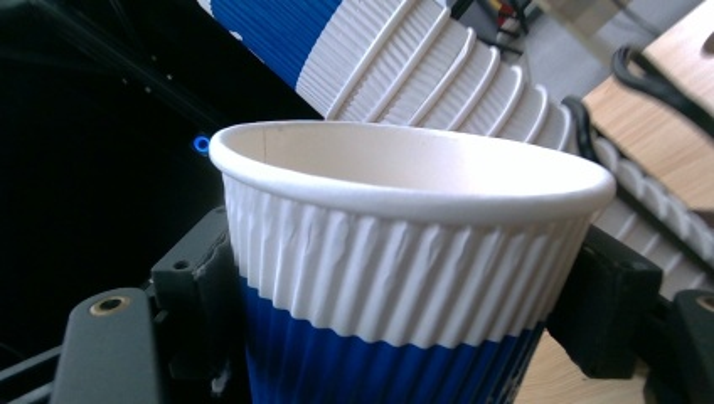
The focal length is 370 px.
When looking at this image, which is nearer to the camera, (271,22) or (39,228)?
(271,22)

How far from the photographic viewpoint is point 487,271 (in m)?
0.050

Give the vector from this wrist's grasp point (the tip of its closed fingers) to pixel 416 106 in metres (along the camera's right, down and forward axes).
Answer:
(0.018, -0.048, 0.047)

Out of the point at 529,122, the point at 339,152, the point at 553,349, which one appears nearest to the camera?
the point at 339,152

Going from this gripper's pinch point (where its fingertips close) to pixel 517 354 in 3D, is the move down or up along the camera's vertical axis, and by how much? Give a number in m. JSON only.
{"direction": "down", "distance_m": 0.019}

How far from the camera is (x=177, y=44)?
1.367 m

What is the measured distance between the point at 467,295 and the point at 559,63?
102.84 inches

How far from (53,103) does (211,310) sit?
1.767 meters

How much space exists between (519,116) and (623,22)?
5.583ft

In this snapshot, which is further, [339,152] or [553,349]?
[553,349]

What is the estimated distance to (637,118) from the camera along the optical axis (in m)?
0.333

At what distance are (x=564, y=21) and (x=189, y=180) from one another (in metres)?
1.528

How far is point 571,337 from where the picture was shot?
74mm

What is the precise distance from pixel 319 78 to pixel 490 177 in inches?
4.02

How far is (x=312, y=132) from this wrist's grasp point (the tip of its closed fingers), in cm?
3.7

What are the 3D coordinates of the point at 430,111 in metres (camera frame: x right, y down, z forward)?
(0.032, -0.039, 0.159)

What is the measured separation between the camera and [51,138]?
136.3 cm

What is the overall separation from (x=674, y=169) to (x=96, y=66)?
1.789 metres

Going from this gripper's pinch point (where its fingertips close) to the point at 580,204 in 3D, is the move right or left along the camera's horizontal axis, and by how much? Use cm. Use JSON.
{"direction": "right", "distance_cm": 2.2}

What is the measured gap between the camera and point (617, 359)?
0.068 meters

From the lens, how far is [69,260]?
132.6 cm

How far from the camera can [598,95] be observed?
1.346 ft

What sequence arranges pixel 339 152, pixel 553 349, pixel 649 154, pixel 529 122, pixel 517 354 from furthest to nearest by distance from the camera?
1. pixel 649 154
2. pixel 553 349
3. pixel 529 122
4. pixel 339 152
5. pixel 517 354

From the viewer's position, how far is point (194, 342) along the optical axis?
0.067 m

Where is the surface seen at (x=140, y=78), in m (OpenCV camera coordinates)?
(-0.848, -0.486, 1.432)

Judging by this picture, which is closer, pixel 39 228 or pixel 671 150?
pixel 671 150

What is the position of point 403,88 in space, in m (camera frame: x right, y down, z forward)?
(0.020, -0.049, 0.158)
